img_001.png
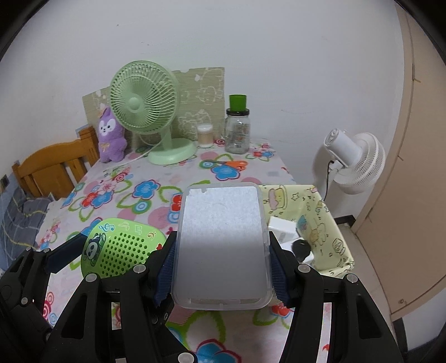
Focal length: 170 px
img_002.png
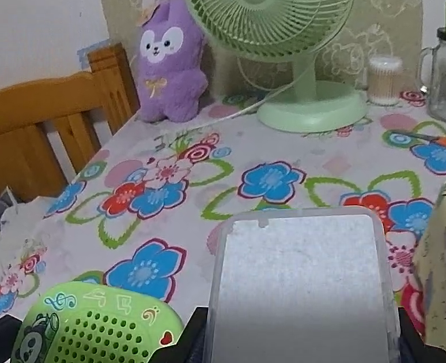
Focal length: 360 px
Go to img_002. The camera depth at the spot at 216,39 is 460 mm.
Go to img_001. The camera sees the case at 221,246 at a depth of 96 mm.
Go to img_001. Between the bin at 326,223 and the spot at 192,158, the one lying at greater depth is the spot at 192,158.
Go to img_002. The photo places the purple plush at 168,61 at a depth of 570 mm.
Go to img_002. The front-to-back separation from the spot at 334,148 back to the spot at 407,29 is 78 mm.
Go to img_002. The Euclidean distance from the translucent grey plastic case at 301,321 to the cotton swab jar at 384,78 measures 517 mm.
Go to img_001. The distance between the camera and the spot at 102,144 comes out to 510 mm.
